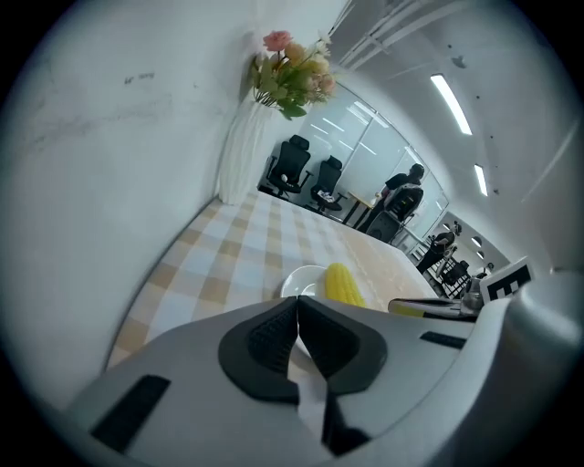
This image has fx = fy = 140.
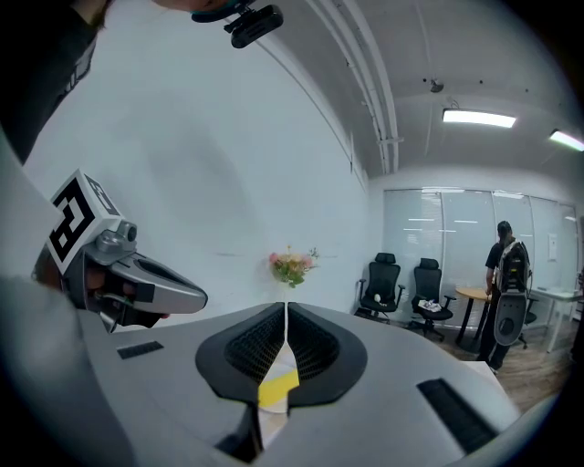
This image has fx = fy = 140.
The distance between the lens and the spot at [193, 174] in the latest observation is 31.5 cm.
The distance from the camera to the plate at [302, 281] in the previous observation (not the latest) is 20.4 cm.
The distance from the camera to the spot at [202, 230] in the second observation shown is 34.5 cm.
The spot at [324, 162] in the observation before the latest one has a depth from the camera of 224.6 cm.
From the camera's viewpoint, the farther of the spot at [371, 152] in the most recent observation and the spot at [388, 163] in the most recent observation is the spot at [371, 152] in the most recent observation.
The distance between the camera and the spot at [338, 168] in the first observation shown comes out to 234.2 cm.
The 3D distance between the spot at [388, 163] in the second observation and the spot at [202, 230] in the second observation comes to 289.5 cm.
